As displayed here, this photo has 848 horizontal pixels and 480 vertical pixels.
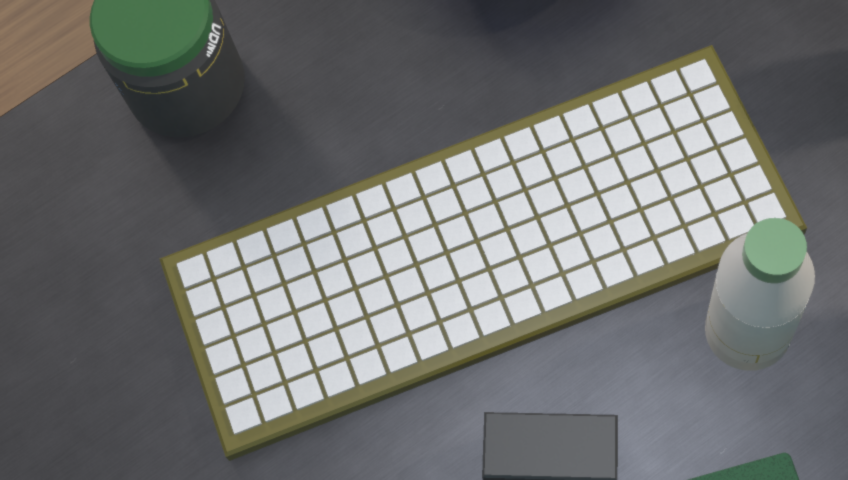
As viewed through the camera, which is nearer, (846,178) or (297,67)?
(846,178)

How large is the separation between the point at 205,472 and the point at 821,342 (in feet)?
1.18

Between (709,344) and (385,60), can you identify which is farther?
(385,60)

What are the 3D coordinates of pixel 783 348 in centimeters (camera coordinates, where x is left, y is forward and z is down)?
(-19.9, 85.0, 6.0)

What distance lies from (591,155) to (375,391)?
0.19 meters

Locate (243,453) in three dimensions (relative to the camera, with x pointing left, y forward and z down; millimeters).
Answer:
(103, 876, 122)

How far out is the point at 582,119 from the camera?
91.9 cm

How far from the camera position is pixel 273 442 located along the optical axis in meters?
0.88

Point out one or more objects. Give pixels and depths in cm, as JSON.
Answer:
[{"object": "keyboard", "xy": [472, 250], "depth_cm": 89.5}, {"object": "jar", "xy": [169, 62], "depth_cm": 87.4}]

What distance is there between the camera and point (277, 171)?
0.94 meters

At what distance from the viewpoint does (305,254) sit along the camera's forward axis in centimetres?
90.8

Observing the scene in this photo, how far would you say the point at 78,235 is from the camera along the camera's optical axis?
0.94 m

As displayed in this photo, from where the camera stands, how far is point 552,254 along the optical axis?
89.3 centimetres

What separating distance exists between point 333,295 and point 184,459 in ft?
0.42

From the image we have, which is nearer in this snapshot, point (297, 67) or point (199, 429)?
point (199, 429)

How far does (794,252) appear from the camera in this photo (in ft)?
2.47

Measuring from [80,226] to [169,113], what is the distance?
0.09 m

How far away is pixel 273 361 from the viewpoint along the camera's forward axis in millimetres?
882
